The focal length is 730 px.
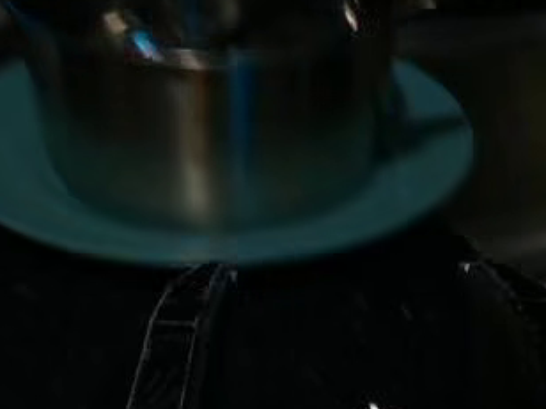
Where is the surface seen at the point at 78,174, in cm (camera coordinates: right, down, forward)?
(-6.9, -1.1, 25.6)

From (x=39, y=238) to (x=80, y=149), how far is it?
0.129 feet

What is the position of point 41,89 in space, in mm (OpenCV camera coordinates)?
(-81, -41, 254)

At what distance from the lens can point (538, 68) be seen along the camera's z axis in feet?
1.789

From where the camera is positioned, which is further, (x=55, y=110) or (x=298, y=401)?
(x=55, y=110)

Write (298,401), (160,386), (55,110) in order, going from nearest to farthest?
(160,386) → (298,401) → (55,110)

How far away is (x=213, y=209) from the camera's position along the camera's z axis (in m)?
0.245

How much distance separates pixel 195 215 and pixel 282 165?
0.034 m

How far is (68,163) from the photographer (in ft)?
0.851

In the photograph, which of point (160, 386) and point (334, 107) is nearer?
point (160, 386)

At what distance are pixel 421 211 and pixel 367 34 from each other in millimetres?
63

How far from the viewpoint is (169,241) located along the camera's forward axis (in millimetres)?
237

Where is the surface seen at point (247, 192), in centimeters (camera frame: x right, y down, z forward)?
(-0.8, -0.4, 24.4)

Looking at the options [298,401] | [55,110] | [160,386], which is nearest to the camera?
[160,386]

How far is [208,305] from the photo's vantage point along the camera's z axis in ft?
0.303

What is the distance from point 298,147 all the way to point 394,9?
62mm

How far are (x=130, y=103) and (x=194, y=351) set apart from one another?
0.524ft

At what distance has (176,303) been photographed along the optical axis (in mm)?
92

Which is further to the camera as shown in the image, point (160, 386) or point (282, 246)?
point (282, 246)

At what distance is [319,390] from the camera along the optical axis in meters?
0.190

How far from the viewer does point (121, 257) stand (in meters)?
0.222

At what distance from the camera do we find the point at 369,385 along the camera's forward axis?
0.193 meters
